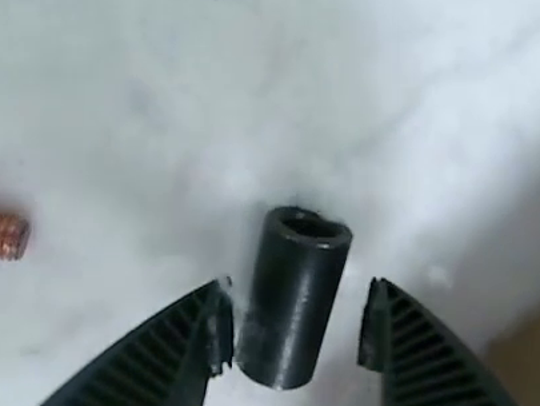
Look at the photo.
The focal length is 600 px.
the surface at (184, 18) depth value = 105 millimetres
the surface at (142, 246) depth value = 120 millimetres
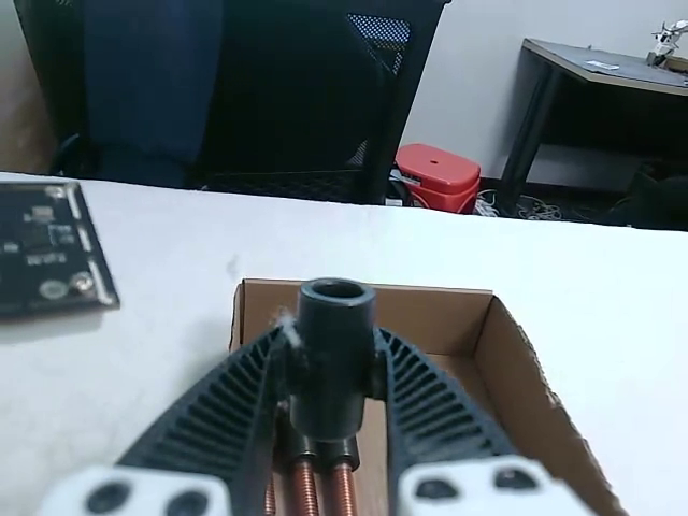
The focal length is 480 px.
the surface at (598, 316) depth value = 368 millimetres
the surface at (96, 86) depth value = 436 millimetres
